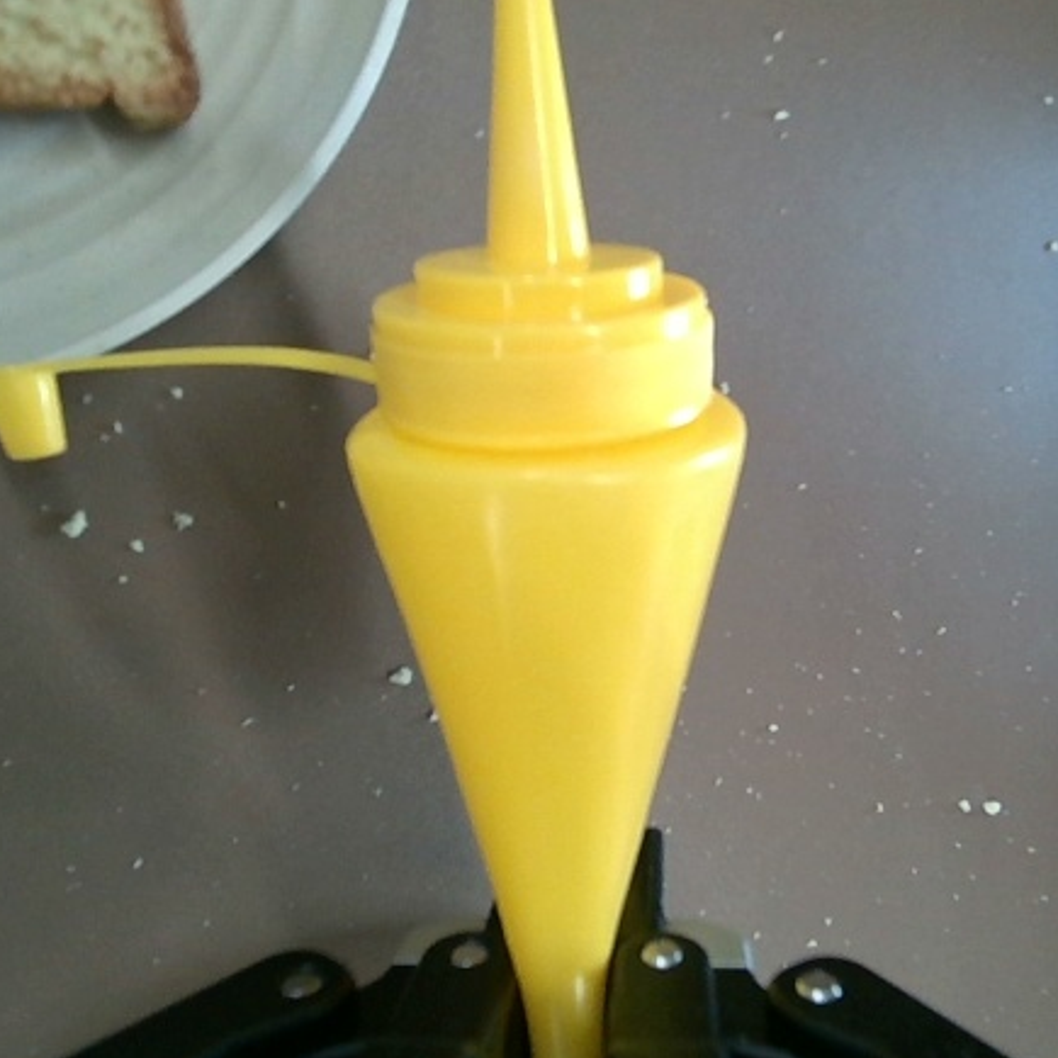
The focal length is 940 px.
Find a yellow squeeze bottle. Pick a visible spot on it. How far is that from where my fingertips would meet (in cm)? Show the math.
Where the fingertips would meet: pixel (593, 886), depth ≈ 16.4 cm
Yellow squeeze bottle: pixel (543, 460), depth ≈ 9.8 cm
Forward = object depth − fingertip depth = 9.8 − 16.4 = -6.6 cm
Right of the fingertips ≈ -0.1 cm
Down from the fingertips ≈ -6.8 cm
Distance = √(forward² + right² + down²) = √((-6.6)² + (-0.1)² + (-6.8)²) = 9.5 cm
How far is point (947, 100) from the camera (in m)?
0.254
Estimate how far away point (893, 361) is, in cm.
27.3
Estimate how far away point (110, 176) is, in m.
0.155
